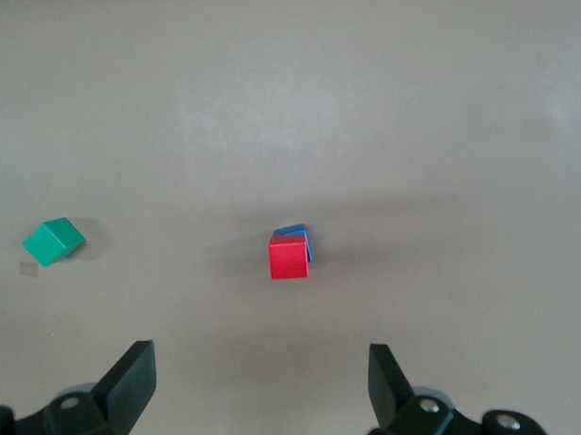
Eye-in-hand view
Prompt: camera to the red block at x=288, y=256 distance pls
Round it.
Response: About 47cm

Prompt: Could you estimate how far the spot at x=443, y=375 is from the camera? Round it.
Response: About 60cm

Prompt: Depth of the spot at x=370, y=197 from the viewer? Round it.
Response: About 55cm

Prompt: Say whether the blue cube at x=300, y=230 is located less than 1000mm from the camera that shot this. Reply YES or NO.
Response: YES

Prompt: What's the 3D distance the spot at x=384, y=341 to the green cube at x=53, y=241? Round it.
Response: About 53cm

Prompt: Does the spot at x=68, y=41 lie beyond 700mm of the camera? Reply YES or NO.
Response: NO

